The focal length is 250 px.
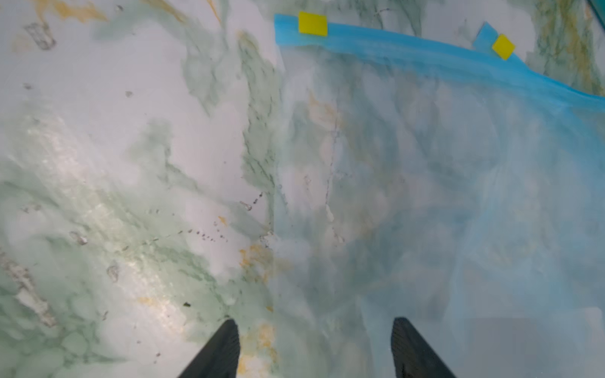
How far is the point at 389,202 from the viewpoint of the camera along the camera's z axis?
163 millimetres

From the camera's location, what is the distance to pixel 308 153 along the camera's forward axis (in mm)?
141

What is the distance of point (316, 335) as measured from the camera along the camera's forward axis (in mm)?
164

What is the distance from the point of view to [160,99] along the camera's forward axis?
11.5 centimetres

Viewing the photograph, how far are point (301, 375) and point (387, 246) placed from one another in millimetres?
97

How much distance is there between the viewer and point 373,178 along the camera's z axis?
0.513 ft

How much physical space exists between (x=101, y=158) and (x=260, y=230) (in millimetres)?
78

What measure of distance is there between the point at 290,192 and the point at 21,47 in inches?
4.73

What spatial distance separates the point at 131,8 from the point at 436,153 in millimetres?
179

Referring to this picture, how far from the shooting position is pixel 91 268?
4.62 inches

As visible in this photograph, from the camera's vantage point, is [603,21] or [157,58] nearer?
[157,58]

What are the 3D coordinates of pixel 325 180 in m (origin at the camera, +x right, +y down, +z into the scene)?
(0.014, -0.005, 0.147)

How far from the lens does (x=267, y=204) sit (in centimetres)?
13.8

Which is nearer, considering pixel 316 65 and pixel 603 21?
pixel 316 65

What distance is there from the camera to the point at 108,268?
0.119m

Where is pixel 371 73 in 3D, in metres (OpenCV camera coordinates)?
(0.040, -0.062, 0.145)

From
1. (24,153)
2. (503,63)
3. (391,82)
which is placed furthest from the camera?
(503,63)

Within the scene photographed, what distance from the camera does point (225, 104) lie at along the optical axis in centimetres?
12.4

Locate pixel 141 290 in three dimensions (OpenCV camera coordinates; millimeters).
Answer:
(-78, 46, 125)

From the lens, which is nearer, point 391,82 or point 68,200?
point 68,200

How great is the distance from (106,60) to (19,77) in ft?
0.097

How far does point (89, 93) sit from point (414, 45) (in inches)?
6.57

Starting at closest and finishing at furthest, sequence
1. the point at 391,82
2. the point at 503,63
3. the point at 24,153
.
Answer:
1. the point at 24,153
2. the point at 391,82
3. the point at 503,63
